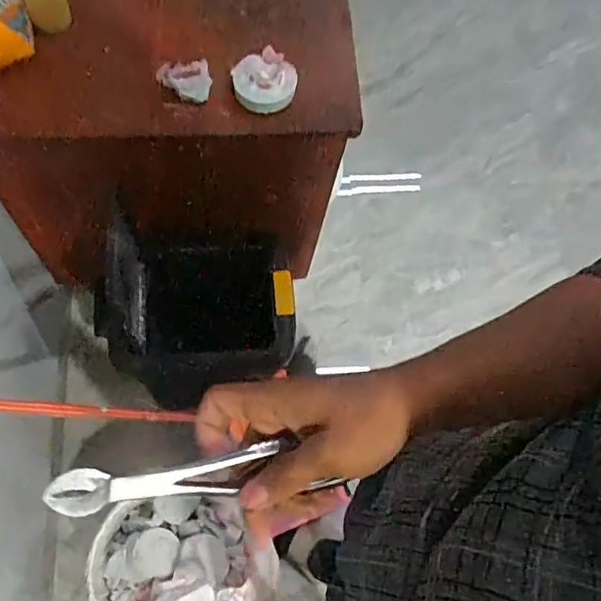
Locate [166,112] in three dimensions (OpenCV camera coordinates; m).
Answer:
(-0.215, -0.291, 0.896)

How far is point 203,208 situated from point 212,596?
0.833 m

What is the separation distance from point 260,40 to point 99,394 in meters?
0.926

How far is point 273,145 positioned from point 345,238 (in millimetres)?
654

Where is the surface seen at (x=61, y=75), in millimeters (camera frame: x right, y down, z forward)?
(-411, -379, 954)

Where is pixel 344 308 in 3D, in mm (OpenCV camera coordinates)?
(109, 28, 1548)

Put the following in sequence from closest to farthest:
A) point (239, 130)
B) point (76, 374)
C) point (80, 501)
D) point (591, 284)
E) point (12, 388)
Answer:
1. point (80, 501)
2. point (591, 284)
3. point (239, 130)
4. point (12, 388)
5. point (76, 374)

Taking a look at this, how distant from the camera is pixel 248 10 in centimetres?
96.7

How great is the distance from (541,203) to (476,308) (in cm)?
36.0

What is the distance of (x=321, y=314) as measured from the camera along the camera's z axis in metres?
1.523

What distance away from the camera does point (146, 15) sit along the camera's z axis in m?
1.045

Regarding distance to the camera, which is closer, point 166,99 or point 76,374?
point 166,99

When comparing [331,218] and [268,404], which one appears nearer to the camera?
[268,404]

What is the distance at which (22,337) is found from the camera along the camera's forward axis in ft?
3.663

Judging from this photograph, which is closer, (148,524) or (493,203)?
(148,524)

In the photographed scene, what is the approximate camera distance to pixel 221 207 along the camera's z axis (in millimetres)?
1044

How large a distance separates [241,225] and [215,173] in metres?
0.126

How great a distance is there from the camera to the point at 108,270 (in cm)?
105.3

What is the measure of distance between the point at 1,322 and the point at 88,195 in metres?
0.299

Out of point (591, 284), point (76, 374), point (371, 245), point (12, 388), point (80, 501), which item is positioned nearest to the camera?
point (80, 501)

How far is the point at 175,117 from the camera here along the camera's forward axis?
0.897m

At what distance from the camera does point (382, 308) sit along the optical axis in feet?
5.168

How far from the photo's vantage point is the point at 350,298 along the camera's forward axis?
1.559m
